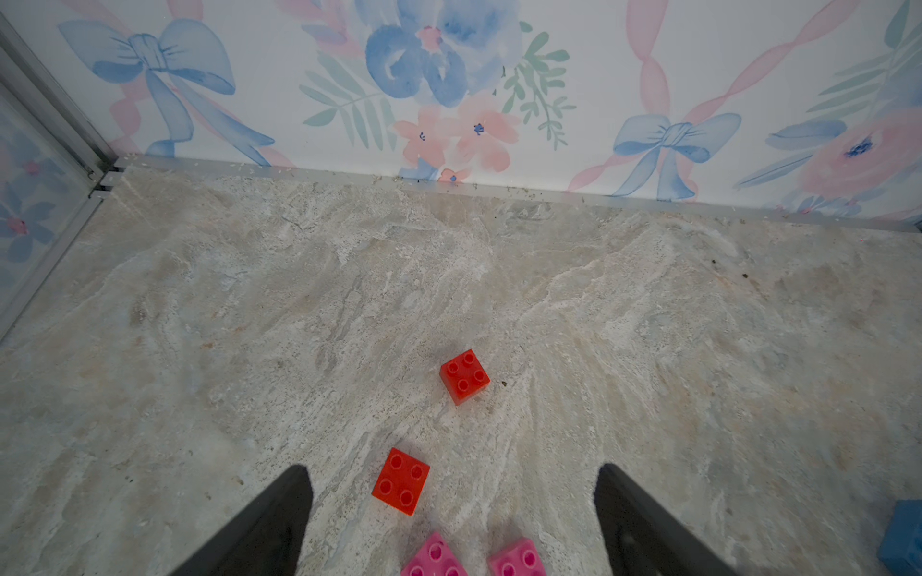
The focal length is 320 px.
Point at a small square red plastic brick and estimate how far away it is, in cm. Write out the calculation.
Pixel: (401, 481)
Endpoints: (381, 472), (421, 490)
Size in pixels = sqrt((421 - 381)**2 + (490 - 472)**2) = 44 px
Physical size ~ 3.1 cm
Depth = focal length * physical size / size in pixels = 320 * 3.1 / 44 = 22.5 cm
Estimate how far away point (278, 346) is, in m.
0.285
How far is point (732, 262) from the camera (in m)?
0.397
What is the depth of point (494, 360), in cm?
30.0
